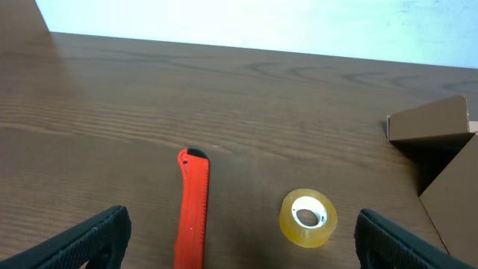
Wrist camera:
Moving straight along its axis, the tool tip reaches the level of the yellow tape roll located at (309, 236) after 3 in.
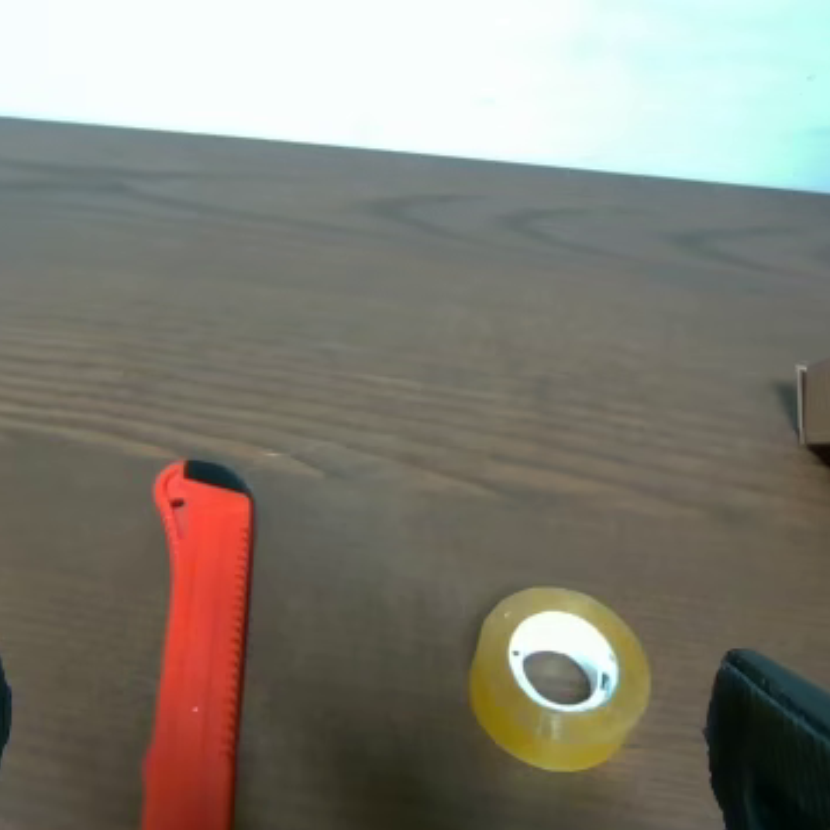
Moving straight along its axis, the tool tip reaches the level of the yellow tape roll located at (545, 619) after 5 in.
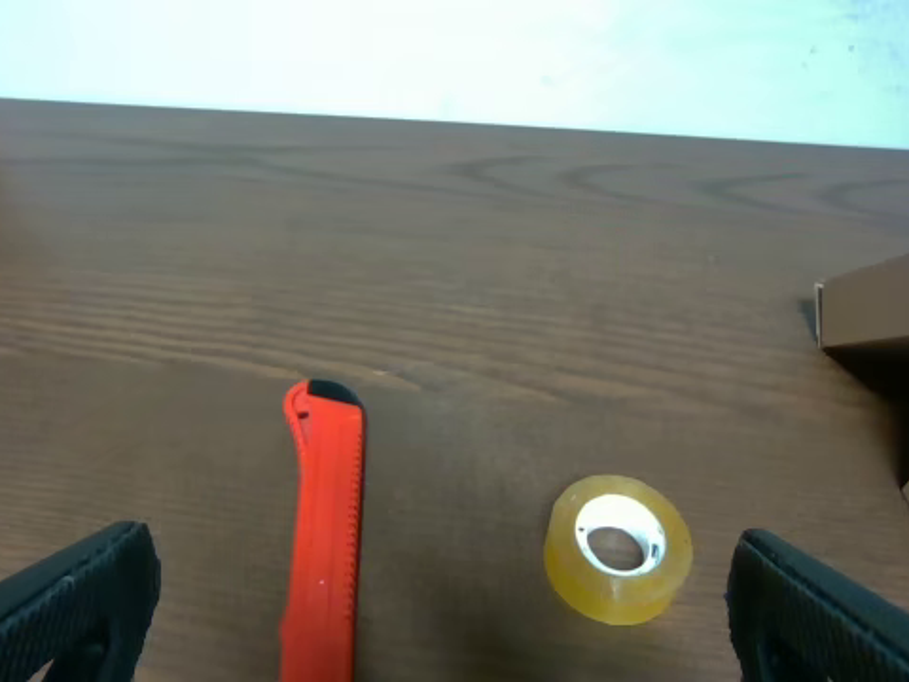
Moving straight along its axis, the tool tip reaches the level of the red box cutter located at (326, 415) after 7 in.
